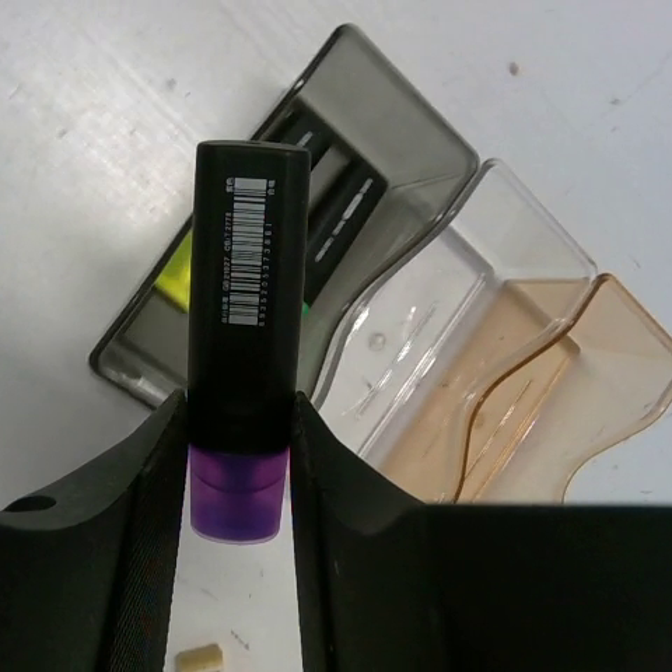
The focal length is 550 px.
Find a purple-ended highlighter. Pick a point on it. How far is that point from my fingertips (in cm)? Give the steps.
Where the fingertips would meet: pixel (240, 405), depth ≈ 14.9 cm
Purple-ended highlighter: pixel (252, 185), depth ≈ 11.7 cm
Ahead = object depth - fingertip depth = 11.7 - 14.9 = -3.2 cm
Right of the fingertips ≈ 0.4 cm
Down from the fingertips ≈ -5.0 cm
Total distance = sqrt(ahead^2 + right^2 + down^2) = sqrt((-3.2)^2 + 0.4^2 + (-5.0)^2) = 5.9 cm
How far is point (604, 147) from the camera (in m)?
0.318
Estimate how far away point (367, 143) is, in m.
0.263
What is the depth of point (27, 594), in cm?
5.0
